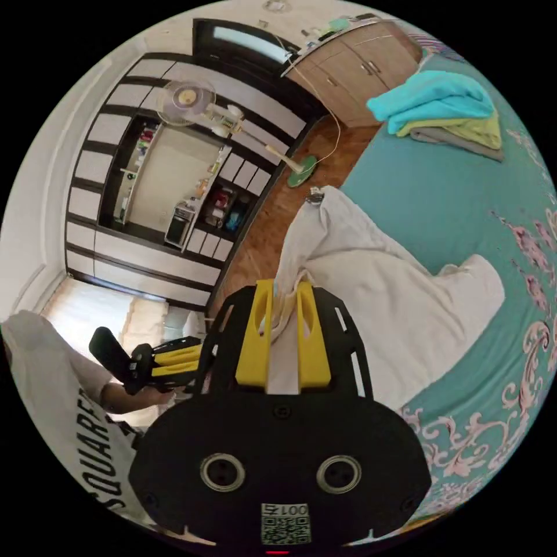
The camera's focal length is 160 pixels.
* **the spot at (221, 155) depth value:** 1.6 metres
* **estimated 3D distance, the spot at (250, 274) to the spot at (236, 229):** 0.9 metres
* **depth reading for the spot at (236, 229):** 2.4 metres
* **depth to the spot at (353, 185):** 0.3 metres
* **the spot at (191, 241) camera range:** 2.2 metres
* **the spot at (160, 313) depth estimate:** 2.4 metres
